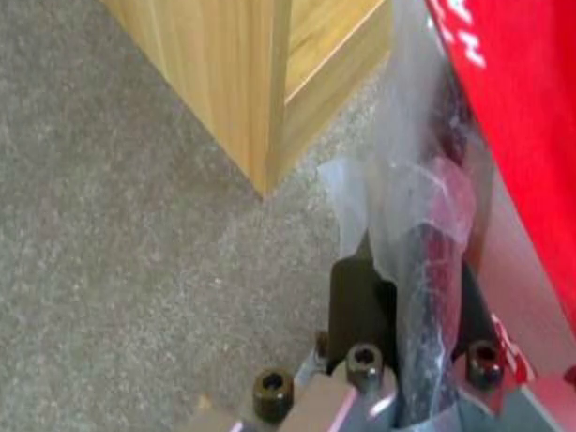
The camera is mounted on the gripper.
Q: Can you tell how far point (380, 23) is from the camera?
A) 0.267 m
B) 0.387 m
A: B) 0.387 m
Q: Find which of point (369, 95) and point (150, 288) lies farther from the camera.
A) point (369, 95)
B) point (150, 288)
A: A) point (369, 95)
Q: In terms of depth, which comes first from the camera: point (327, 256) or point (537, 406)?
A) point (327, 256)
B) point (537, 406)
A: B) point (537, 406)
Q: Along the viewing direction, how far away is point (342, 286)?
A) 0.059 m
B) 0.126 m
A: B) 0.126 m
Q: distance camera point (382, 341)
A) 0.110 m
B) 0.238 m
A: A) 0.110 m
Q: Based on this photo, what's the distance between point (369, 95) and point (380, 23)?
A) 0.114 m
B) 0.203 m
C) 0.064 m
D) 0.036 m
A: C) 0.064 m
